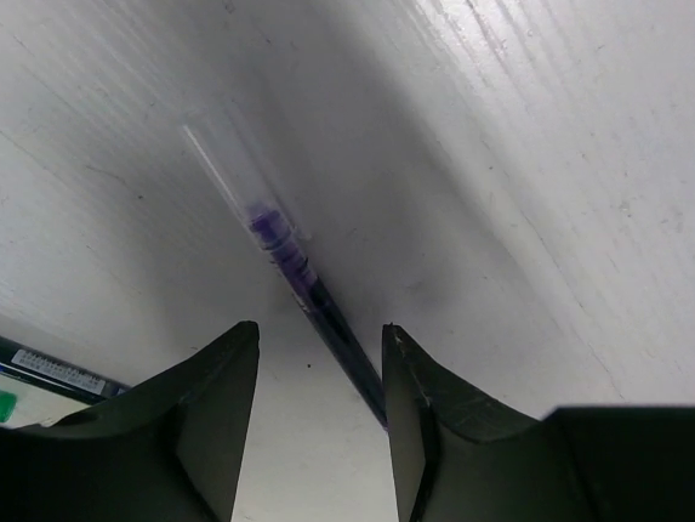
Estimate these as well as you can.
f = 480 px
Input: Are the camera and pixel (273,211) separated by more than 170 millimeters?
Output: No
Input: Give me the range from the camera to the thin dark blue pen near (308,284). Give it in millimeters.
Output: 145
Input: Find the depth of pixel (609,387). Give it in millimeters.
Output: 183
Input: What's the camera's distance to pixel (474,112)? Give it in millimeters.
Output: 119
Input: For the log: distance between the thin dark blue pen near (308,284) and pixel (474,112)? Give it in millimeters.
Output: 67
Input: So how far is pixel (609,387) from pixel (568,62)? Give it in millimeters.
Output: 128
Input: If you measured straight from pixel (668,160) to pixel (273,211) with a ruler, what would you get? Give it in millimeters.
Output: 107
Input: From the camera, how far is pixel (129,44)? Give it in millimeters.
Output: 106
